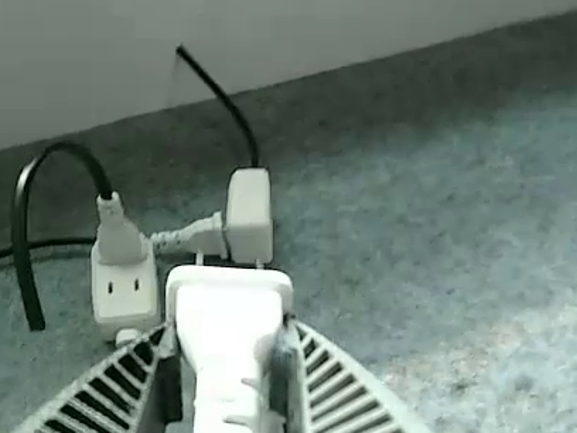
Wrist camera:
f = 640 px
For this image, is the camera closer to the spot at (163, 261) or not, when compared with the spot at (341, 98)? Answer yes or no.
yes
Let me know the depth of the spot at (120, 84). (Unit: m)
around 0.419 meters
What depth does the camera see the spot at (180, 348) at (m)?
around 0.123 meters
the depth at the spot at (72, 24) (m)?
around 0.382 meters
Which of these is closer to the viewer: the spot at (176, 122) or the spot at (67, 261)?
the spot at (67, 261)
